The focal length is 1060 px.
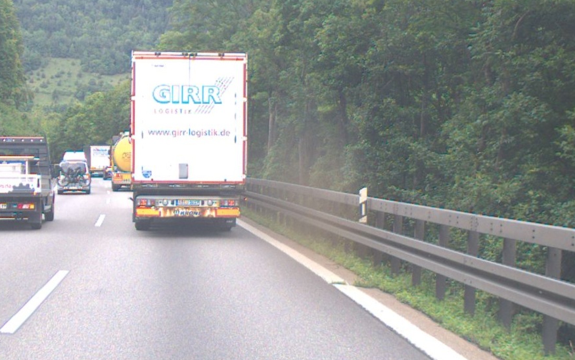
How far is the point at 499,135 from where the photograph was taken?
79.7ft

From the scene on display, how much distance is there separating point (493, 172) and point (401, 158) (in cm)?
1549

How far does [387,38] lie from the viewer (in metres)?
35.5

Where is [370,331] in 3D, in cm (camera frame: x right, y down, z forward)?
(81, 141, 1050)

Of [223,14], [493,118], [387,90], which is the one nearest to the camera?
[493,118]

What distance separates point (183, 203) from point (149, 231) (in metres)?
2.15

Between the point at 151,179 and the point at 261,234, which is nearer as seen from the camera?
the point at 151,179

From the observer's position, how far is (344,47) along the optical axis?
40.5 meters

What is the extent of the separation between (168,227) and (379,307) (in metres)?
14.3

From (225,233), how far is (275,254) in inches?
217

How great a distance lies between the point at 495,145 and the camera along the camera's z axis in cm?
2183

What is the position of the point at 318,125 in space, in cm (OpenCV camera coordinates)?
(156, -266, 5479)

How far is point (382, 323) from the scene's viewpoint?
1103 centimetres

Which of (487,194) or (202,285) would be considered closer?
(202,285)

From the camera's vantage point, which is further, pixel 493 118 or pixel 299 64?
pixel 299 64

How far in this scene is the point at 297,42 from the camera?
47559 mm

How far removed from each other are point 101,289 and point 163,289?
793 mm

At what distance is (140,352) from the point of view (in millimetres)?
8853

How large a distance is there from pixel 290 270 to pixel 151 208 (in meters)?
6.99

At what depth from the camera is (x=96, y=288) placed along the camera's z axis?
13426 millimetres

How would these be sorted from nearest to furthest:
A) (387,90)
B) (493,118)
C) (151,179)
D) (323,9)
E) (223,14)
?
(493,118) < (151,179) < (387,90) < (323,9) < (223,14)

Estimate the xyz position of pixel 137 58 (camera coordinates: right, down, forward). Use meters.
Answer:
(-3.20, -2.47, 22.44)

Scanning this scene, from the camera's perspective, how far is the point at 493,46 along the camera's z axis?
21615 millimetres
